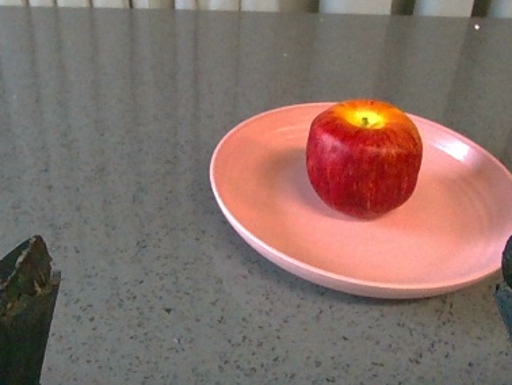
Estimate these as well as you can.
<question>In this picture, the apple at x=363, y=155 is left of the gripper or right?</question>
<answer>Right.</answer>
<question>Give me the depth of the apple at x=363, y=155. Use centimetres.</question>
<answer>About 31.0cm.</answer>
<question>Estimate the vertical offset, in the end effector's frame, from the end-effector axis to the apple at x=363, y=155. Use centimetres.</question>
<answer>Down: 9.8cm.</answer>
